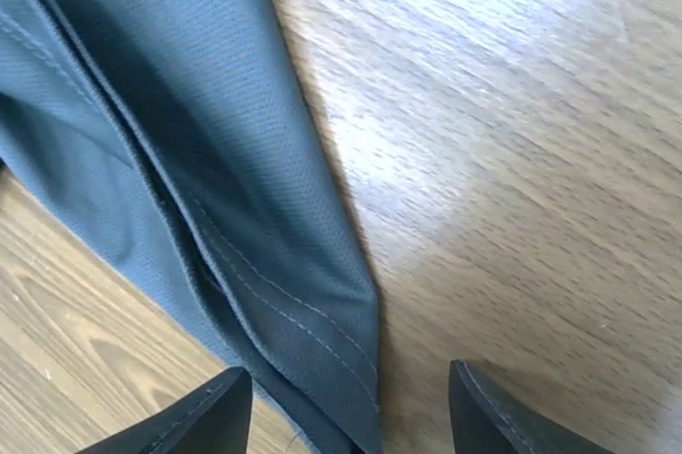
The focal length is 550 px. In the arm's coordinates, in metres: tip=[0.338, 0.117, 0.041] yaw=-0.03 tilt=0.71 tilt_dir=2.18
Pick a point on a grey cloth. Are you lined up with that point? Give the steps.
Grey cloth: pixel (137, 95)
Going straight down, the gripper lands at: (358, 367)
Error right in the image ≈ -0.064 m
Error up in the image ≈ 0.074 m
Image right, in the arm's axes = (cos(yaw), sin(yaw)) = (cos(-0.03), sin(-0.03)) = (1.000, -0.030)
Image up, in the arm's axes = (-sin(yaw), cos(yaw)) = (0.030, 1.000)
Move = error right * image right + error up * image up = -0.064 * (1.000, -0.030) + 0.074 * (0.030, 1.000) = (-0.062, 0.076) m
Goal = tip + move = (0.338, 0.117) + (-0.062, 0.076) = (0.276, 0.193) m
Length of the move = sqrt((-0.062)^2 + 0.076^2) = 0.098 m
Lined up (within 0.02 m)? 0.098 >= 0.02, so no
